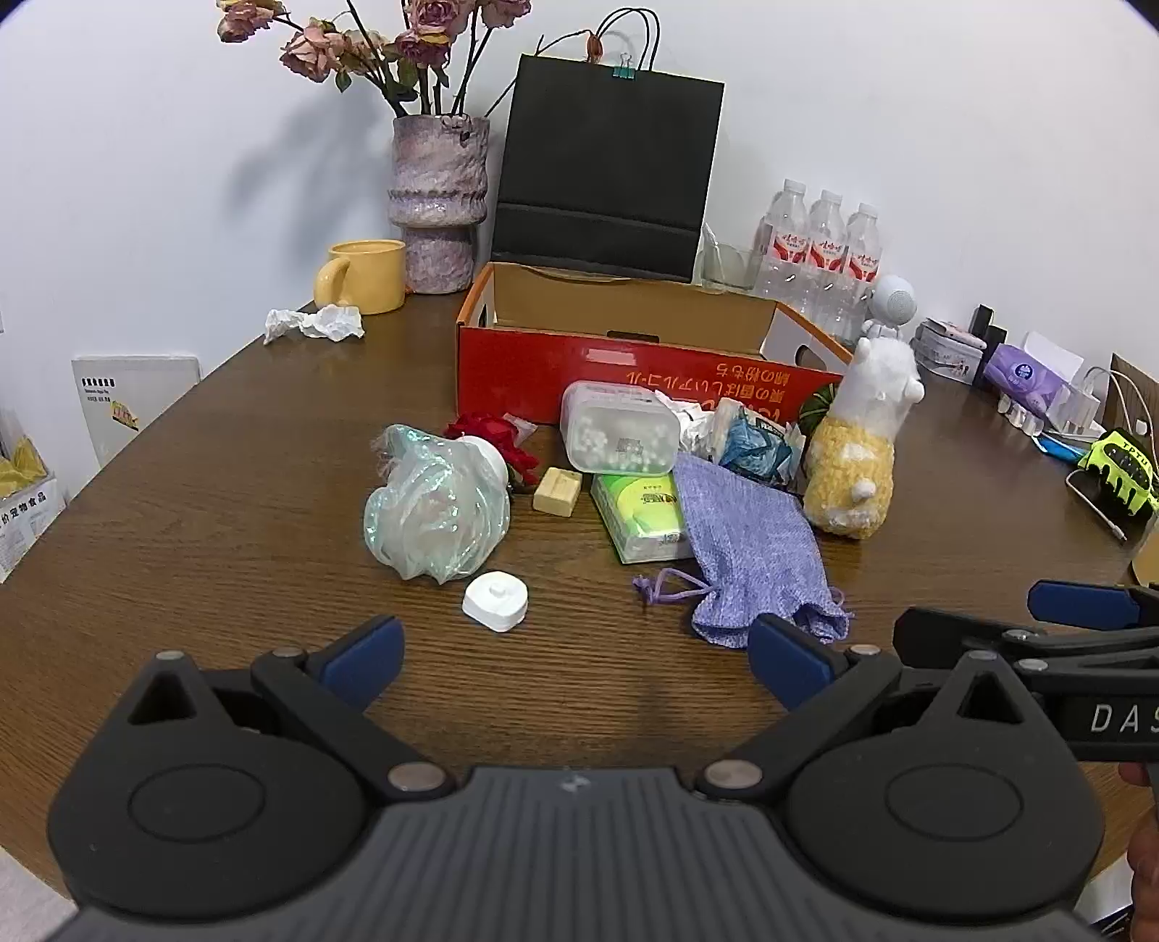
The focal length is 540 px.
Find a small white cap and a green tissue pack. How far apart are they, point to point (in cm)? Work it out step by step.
Small white cap: at (497, 602), depth ≈ 23.8 cm
Green tissue pack: at (642, 515), depth ≈ 28.4 cm
Offset across the image ≈ 7.9 cm
Depth offset = 28.4 - 23.8 = 4.6 cm
Straight-line distance = √(offset across the image² + depth offset²) = √(7.9² + 4.6²) = 9.1 cm
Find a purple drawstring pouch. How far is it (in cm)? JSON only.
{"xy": [754, 551], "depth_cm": 27.1}
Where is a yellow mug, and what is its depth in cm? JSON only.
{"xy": [366, 276], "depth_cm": 55.7}
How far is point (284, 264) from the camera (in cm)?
74.7
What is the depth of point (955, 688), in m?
0.071
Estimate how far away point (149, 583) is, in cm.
21.8
